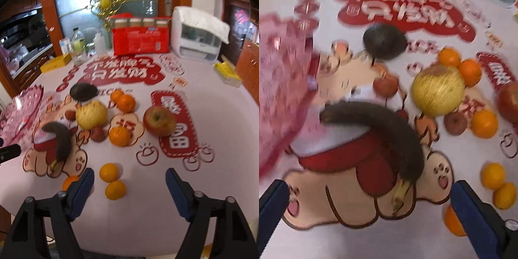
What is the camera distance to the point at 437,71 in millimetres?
233

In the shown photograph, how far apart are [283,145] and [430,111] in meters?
0.169

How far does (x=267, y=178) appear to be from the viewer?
0.615 feet

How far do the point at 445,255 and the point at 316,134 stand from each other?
0.208 metres

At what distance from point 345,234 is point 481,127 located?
21.1 centimetres

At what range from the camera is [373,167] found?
22.0 centimetres

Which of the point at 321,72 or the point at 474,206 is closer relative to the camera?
the point at 474,206

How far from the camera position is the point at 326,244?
0.567ft

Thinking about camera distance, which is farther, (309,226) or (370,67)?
(370,67)

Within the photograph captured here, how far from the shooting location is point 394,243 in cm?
18.7

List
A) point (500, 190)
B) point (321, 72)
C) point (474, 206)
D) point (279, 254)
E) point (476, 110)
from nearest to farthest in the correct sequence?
point (474, 206), point (279, 254), point (500, 190), point (321, 72), point (476, 110)

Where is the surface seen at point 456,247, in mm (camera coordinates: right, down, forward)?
(84, 138, 196)

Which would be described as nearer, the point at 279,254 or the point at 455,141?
the point at 279,254

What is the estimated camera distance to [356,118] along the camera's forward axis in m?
0.219

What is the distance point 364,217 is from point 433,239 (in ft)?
0.266

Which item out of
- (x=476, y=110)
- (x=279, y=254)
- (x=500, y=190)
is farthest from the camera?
(x=476, y=110)

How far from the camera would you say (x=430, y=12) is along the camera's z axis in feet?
1.312

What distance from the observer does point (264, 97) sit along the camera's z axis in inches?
8.87

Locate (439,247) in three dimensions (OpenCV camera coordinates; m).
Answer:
(0.061, 0.133, 0.193)

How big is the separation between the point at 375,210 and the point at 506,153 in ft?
0.699

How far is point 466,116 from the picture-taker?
11.03 inches

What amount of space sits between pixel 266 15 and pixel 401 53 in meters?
0.219

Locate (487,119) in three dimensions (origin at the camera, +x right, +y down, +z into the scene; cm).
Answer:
(13.4, -1.2, 24.5)
